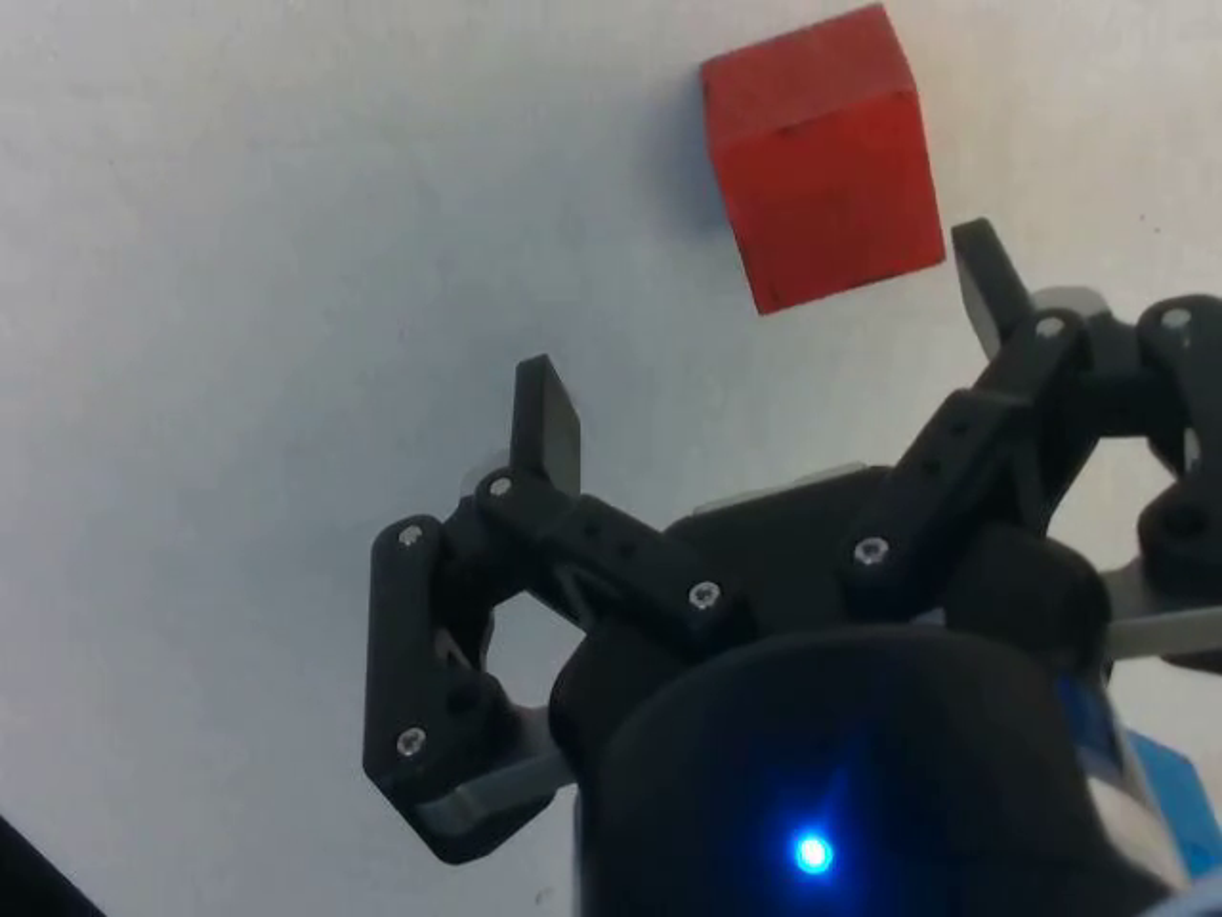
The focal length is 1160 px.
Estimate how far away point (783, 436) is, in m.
0.39
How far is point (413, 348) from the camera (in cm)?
36.9
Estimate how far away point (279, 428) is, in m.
0.39
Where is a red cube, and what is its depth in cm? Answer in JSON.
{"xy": [812, 109], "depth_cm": 26.3}
